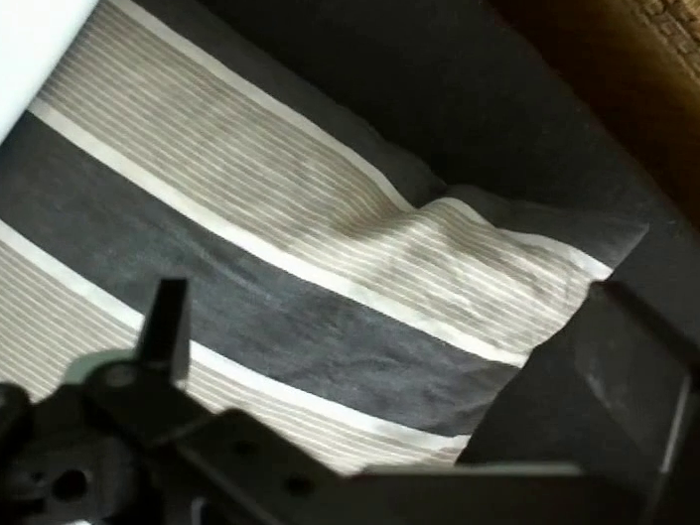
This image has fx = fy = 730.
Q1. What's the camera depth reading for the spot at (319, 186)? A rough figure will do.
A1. Maybe 459 mm.

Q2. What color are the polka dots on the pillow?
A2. It has stripes, not polka dots.

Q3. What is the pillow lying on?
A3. The pillow is lying on a dark, flat surface.

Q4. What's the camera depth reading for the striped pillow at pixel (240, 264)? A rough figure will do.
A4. Around 446 mm.

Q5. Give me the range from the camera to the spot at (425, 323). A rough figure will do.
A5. Approximately 488 mm.

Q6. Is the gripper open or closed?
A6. It is open.

